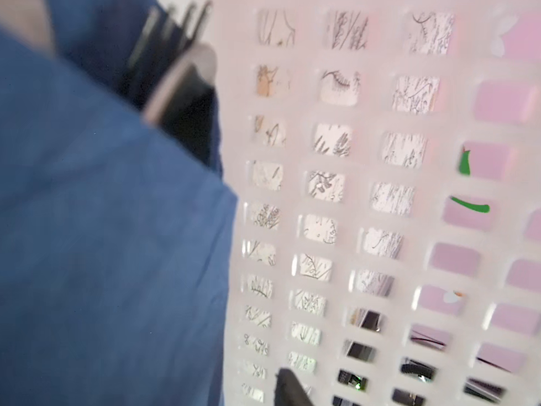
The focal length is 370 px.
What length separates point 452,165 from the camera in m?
0.08

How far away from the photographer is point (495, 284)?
0.09m

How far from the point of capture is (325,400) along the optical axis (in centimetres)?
12.2

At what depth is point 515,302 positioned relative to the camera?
0.09 meters

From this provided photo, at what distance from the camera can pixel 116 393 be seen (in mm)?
71

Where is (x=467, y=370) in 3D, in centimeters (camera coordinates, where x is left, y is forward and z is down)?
(-4.7, 10.2, 3.8)

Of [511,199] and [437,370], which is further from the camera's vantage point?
[437,370]

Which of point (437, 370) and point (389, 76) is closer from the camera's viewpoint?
point (389, 76)

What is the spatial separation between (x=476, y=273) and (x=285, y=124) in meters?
0.05

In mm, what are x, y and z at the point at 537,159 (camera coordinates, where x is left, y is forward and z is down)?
(-48, 77, -8)

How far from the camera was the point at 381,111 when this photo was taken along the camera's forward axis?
0.08m

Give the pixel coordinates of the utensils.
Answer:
(166,46)

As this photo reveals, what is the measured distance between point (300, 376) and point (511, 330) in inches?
2.27

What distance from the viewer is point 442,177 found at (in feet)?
0.27

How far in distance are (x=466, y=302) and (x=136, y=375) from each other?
7.5 cm

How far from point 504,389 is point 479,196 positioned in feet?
0.16

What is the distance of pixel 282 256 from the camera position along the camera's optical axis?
10.7cm
